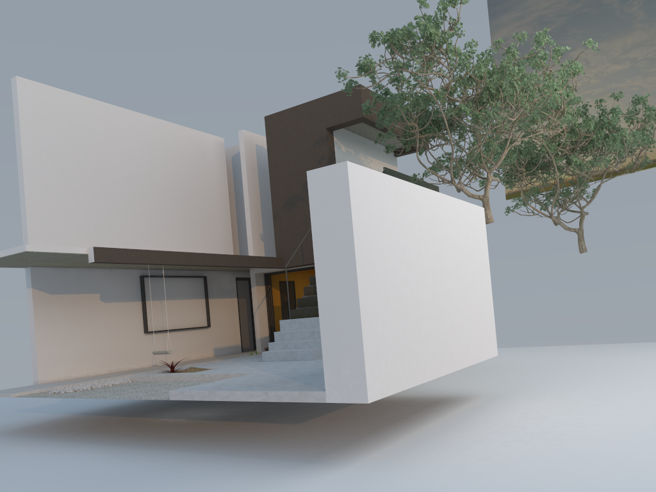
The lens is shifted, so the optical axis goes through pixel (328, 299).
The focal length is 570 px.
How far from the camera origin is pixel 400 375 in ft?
19.9

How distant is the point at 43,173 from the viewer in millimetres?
10915

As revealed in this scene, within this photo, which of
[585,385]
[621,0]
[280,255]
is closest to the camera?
[585,385]

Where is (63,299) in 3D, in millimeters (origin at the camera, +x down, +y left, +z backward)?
(1, 5166, -11030)

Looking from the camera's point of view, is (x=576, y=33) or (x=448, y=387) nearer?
(x=448, y=387)

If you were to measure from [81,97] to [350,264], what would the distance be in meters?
9.08

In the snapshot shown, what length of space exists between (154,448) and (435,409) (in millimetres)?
3948

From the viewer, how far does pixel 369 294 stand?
565 centimetres

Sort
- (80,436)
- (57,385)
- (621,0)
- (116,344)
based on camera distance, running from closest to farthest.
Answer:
1. (80,436)
2. (57,385)
3. (116,344)
4. (621,0)

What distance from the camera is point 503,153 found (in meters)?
10.8

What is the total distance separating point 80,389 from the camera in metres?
9.07

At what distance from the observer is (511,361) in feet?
44.7

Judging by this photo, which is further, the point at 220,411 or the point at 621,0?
the point at 621,0

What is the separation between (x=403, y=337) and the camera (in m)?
6.20

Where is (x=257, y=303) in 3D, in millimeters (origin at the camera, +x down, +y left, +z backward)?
(117, 1813, -14615)

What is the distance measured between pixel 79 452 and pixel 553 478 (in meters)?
5.84

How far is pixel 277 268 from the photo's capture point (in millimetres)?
13651

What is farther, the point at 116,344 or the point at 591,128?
the point at 591,128

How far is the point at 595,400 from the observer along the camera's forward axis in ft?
25.9

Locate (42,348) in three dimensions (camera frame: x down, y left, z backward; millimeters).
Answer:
(925, 5351, -10604)

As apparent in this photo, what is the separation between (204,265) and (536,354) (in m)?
8.85

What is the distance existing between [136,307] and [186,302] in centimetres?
145

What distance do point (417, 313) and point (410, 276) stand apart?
0.44 m
